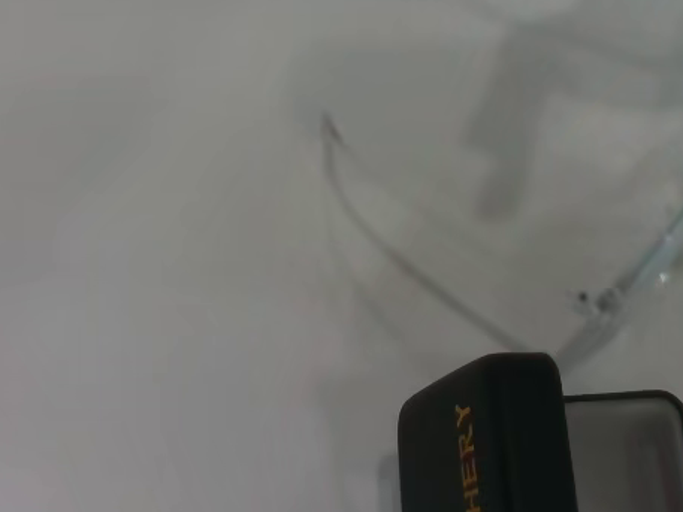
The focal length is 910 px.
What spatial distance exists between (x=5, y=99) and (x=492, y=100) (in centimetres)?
21.4

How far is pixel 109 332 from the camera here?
0.346 meters

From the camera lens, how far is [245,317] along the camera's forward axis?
333 millimetres

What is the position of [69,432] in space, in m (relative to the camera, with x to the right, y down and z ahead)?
(-0.099, 0.064, 0.336)

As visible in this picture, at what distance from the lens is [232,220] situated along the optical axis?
348 mm

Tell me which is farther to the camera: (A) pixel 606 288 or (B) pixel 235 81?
(B) pixel 235 81

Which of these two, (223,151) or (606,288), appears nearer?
(606,288)

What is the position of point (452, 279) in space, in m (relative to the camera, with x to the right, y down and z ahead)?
(0.038, 0.008, 0.315)

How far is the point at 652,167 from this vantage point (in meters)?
0.308

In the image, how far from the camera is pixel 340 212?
1.102 ft

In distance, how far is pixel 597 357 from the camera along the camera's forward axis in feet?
0.963

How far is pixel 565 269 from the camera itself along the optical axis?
1.002ft

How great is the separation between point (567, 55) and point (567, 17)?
0.65 inches

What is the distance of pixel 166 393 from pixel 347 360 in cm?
6.8

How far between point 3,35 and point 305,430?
0.237 m

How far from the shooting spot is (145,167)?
0.367 m

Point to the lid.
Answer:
[486,470]

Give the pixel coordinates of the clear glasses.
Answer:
(381, 244)

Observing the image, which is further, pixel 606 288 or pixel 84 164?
pixel 84 164
